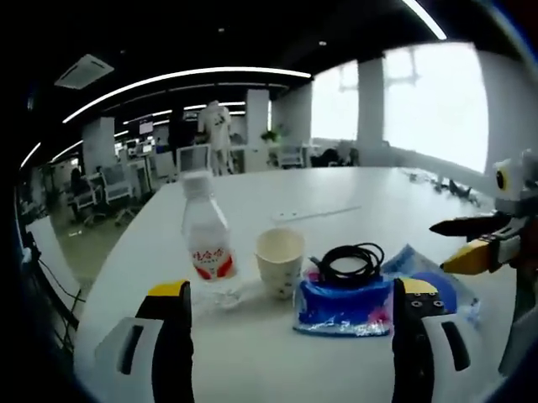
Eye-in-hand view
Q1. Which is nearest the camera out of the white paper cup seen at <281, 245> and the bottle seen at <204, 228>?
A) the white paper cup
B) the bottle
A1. B

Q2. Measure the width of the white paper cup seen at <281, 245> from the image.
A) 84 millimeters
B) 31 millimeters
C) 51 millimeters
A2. C

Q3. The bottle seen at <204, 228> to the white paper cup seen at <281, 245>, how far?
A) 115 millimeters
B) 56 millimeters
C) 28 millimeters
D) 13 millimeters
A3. A

